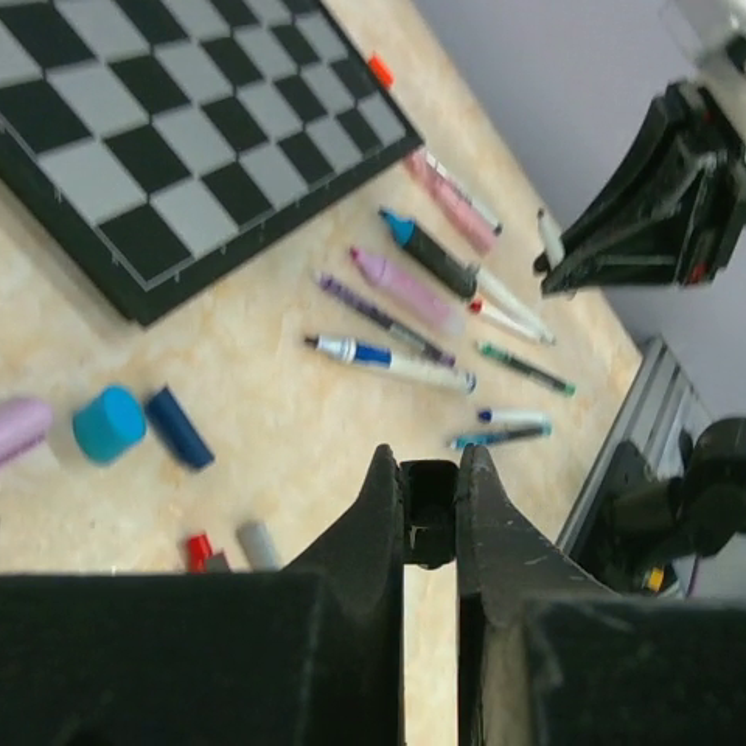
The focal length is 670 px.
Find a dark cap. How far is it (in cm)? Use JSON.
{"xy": [428, 515], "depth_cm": 13.2}
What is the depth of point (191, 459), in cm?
30.6
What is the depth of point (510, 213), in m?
0.64
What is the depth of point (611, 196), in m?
0.38
